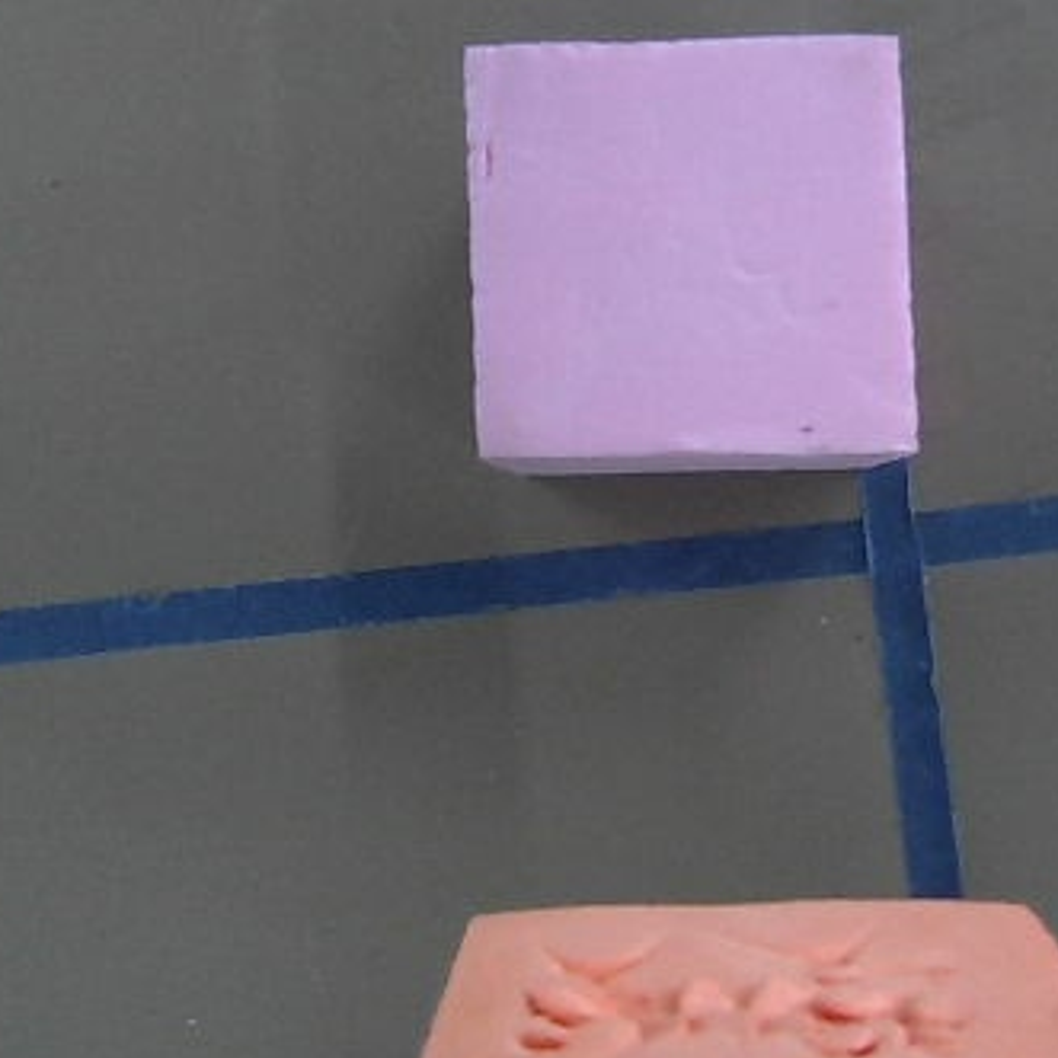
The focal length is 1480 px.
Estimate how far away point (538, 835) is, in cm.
26.6
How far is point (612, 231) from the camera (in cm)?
21.2
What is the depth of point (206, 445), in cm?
26.9
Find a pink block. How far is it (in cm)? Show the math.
Pixel: (685, 202)
Endpoints: (474, 261), (905, 248)
Apparent size = sqrt((905 - 474)**2 + (261 - 248)**2) = 431 px
Actual size ~ 6.2 cm
Distance = focal length * actual size / apparent size = 1480 * 6.2 / 431 = 21.3 cm
